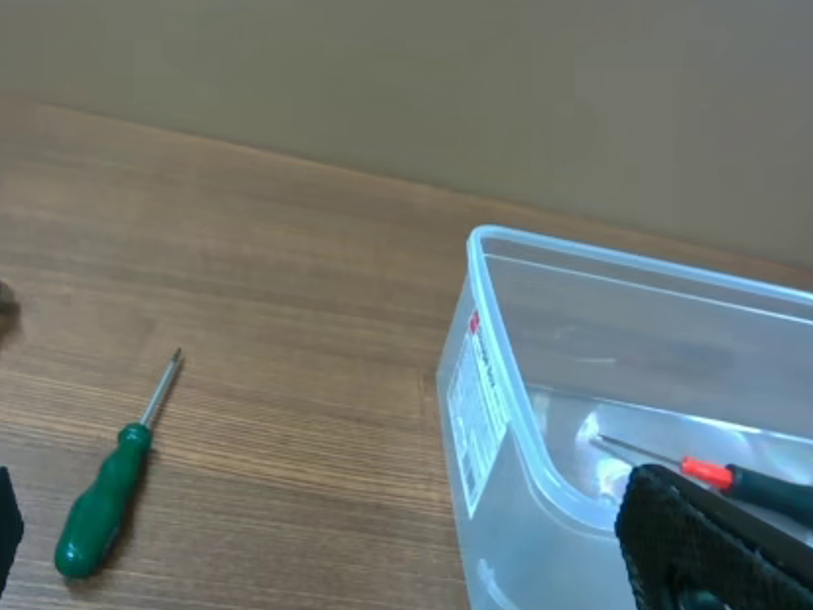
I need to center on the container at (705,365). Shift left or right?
right
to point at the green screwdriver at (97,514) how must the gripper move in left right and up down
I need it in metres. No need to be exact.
left 0.09 metres; down 0.12 metres
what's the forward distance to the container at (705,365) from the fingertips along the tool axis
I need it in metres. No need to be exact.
0.24 metres
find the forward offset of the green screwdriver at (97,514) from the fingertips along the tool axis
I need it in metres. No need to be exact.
0.11 metres
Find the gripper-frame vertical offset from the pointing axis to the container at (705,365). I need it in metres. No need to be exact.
down 0.14 metres
